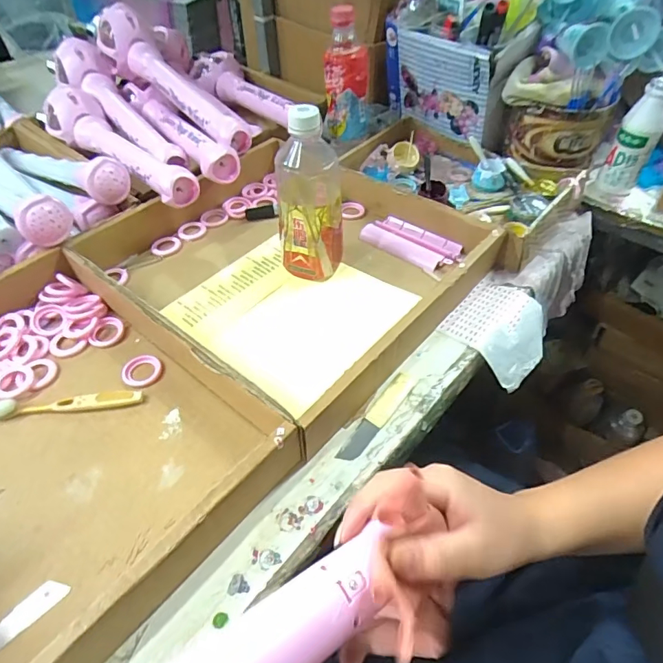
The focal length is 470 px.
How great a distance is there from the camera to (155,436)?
425 mm

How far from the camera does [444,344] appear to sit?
502 millimetres

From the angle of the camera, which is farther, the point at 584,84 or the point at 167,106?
the point at 167,106

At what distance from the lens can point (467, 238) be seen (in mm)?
579

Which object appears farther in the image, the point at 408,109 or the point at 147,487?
the point at 408,109

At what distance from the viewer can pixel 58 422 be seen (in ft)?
1.42

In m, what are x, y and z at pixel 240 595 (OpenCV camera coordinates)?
(-0.065, 0.189, 0.340)

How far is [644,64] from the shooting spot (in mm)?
639

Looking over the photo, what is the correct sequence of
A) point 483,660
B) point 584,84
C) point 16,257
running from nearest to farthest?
point 483,660, point 16,257, point 584,84

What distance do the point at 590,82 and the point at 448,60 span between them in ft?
0.60

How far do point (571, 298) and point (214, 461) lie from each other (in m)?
0.57

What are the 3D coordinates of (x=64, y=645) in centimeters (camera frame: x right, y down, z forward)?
(-15.3, 18.1, 27.2)

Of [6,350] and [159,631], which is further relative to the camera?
[6,350]

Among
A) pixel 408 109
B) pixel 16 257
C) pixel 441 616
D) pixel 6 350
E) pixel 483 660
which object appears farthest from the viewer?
pixel 408 109

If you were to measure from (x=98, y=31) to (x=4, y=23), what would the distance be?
1.32 meters

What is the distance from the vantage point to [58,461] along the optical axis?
1.341 ft

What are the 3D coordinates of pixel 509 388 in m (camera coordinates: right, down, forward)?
(0.191, 0.061, 0.507)

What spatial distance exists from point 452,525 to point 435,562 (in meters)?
0.03

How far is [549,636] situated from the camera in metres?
0.33

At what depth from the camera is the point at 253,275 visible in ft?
1.85

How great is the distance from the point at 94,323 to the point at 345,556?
38.7cm

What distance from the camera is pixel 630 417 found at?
0.93 metres

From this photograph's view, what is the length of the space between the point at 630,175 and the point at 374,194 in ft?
1.18
